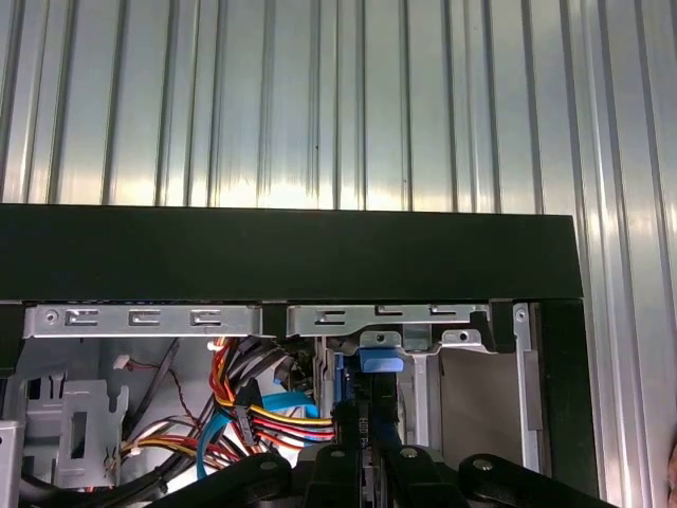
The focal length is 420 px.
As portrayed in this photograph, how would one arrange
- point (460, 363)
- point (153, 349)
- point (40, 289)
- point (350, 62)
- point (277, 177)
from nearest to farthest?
point (40, 289) → point (460, 363) → point (153, 349) → point (277, 177) → point (350, 62)

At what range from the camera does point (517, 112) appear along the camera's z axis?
0.379 meters

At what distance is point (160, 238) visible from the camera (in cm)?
15.4

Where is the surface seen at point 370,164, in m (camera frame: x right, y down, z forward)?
(0.027, -0.080, 0.354)

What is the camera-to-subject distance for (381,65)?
368 mm

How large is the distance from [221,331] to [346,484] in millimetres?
84

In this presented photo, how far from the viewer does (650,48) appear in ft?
1.322

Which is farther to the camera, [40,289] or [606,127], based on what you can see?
[606,127]

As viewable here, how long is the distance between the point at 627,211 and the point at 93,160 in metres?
0.457

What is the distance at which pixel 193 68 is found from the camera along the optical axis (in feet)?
1.134

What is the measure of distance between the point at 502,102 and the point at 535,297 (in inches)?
10.74

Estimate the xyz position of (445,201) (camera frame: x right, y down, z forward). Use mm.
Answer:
(92, -49, 358)

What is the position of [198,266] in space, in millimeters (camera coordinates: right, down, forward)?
(-52, 3, 154)

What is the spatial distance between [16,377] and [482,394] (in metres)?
0.241

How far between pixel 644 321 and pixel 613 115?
0.190 meters

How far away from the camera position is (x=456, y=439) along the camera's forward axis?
0.293 meters

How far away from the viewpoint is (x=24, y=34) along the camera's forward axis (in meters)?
0.329

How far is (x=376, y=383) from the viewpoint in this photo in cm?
17.1

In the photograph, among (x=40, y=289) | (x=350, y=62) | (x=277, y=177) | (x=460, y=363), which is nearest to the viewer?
(x=40, y=289)

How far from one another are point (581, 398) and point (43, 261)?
20.9cm

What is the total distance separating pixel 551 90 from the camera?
1.270ft

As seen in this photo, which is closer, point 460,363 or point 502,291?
point 502,291
